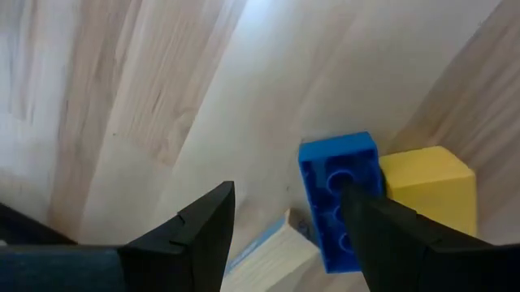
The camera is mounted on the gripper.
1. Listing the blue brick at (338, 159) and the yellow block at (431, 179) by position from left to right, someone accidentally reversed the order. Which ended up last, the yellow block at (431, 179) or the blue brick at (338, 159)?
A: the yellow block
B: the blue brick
B
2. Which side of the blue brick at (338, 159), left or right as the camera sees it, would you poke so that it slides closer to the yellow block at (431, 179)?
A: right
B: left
B
